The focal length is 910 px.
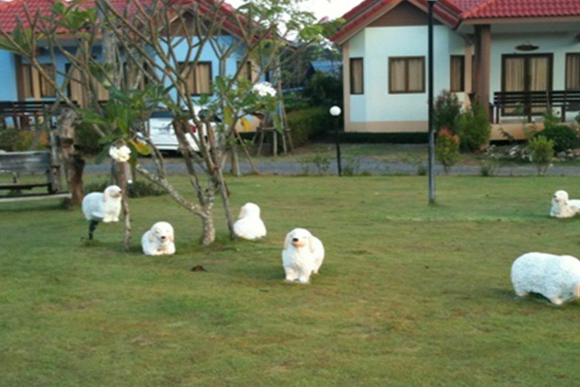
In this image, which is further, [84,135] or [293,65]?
[293,65]

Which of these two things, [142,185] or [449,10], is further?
[449,10]

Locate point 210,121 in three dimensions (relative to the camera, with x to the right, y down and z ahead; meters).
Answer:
(-0.84, -0.76, 9.72)

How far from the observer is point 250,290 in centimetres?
768

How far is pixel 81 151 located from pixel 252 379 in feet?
31.4

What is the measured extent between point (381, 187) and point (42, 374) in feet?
39.3

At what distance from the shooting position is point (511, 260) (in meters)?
9.12

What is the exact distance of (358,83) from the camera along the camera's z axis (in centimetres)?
3084

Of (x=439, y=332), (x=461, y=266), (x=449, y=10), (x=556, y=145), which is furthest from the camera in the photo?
(x=449, y=10)

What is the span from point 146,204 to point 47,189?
1686mm

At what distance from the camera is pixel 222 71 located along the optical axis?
10503 millimetres

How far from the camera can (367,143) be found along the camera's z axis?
30496 mm

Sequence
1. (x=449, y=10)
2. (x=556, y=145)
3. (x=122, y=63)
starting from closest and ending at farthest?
1. (x=122, y=63)
2. (x=556, y=145)
3. (x=449, y=10)

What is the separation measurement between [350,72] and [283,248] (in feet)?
71.0

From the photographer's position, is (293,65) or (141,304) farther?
(293,65)

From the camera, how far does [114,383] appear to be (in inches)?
209

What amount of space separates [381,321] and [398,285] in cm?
137

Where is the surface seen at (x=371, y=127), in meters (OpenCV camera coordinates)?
(2.76, -2.25, 30.91)

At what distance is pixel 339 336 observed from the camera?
620 centimetres

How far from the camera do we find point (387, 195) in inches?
616

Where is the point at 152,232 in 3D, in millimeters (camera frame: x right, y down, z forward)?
(-1404, 398, 9345)

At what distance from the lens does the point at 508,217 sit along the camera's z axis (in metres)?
12.3

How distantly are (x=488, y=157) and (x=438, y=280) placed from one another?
57.2ft
